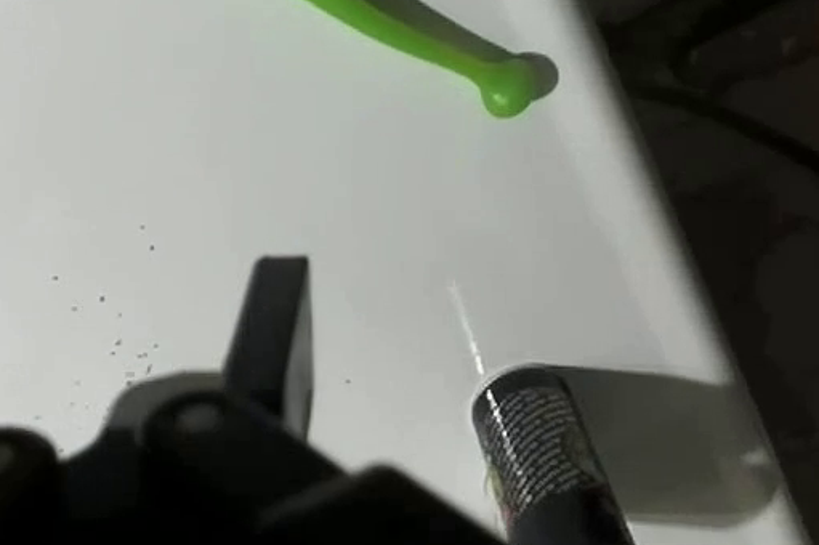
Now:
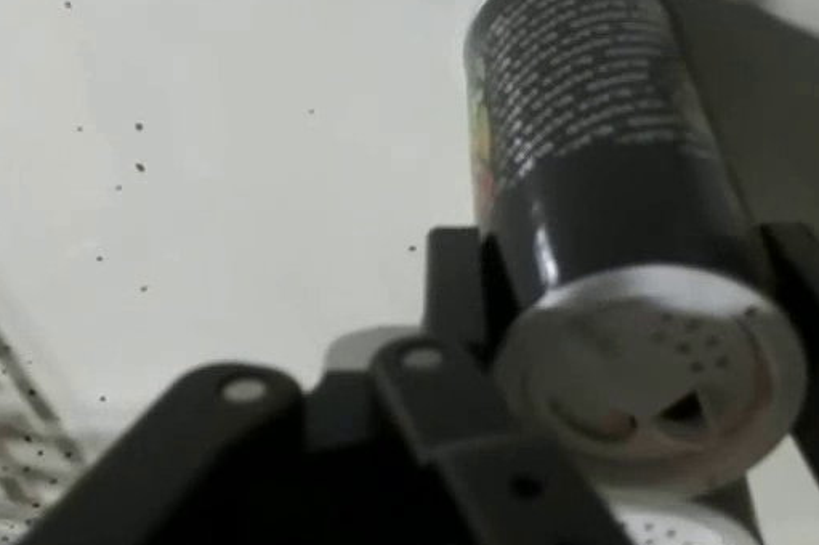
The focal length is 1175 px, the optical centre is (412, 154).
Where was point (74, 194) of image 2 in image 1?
hidden
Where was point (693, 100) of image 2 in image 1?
[588, 456]
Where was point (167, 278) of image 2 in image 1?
out of view
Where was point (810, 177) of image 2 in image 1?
[650, 432]
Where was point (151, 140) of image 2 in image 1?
hidden
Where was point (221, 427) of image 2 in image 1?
on the gripper
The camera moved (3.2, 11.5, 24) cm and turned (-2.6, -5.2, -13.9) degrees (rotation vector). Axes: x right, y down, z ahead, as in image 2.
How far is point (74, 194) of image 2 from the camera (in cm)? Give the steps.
Match in image 1: hidden, so can't triangulate
Depth ≈ 25.3 cm
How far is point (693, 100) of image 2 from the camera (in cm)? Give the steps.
Match in image 1: (588, 456)
Lens distortion: small
Without the rotation = (588, 456) rotated by (2.6, 5.2, 13.9) degrees = (623, 451)
Parallax in y = 451 - 100 = 351 px
Pixels from centre = 451 - 154 = 297 px
Depth = (focal length * move down - pixels from centre * move ahead) / parallax = (1175 * 11.5 - 297 * 24) / 351 = (13512.5 - 7128) / 351 = 6384.5 / 351 = 18.2 cm
